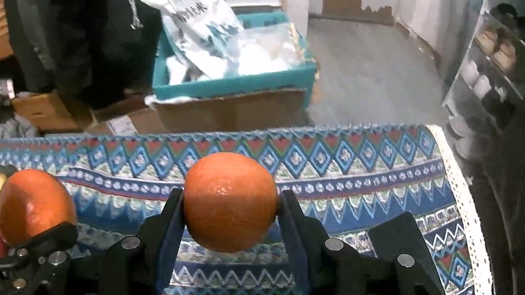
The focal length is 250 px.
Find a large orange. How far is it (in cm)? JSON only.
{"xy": [229, 194], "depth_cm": 9.7}
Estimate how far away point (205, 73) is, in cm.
53.0
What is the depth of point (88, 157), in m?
0.327
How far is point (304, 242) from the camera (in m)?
0.077
